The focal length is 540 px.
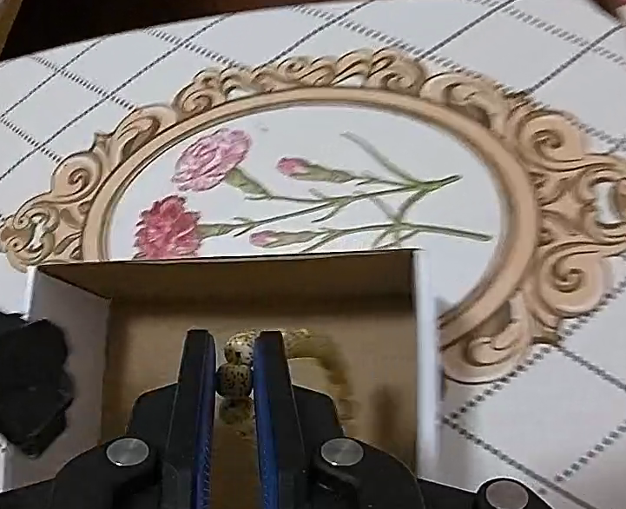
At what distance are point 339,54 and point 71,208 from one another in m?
0.197

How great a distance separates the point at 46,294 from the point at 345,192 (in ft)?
0.534

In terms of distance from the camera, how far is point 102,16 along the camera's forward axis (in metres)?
0.993

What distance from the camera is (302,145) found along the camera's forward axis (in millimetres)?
299

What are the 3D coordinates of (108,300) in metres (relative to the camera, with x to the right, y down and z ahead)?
(-0.115, 0.027, 0.288)

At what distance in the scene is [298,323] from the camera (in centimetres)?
26.6

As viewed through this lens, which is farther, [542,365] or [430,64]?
[430,64]

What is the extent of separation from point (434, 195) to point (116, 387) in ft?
0.658

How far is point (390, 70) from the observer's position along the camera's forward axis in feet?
0.990

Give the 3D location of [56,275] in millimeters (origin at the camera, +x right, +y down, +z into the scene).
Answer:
(-124, 12, 240)

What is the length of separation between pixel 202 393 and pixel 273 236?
0.192m

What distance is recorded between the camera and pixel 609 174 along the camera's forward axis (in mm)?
257

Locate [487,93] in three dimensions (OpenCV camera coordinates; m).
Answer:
(0.102, -0.089, 0.285)

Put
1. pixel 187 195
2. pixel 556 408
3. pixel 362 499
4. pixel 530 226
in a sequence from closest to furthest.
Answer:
pixel 362 499 < pixel 556 408 < pixel 530 226 < pixel 187 195

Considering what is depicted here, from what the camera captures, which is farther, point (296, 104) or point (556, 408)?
point (296, 104)

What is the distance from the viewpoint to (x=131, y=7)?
0.980m

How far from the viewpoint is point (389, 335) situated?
0.254 meters

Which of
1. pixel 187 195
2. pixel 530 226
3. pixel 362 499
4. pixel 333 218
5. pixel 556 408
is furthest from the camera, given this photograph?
pixel 187 195

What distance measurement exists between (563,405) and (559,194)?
0.107 metres

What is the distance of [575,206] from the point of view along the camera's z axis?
0.257m

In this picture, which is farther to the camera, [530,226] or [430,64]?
[430,64]

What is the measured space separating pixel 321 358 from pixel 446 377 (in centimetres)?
6.8

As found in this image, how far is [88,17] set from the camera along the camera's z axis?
1.000 metres
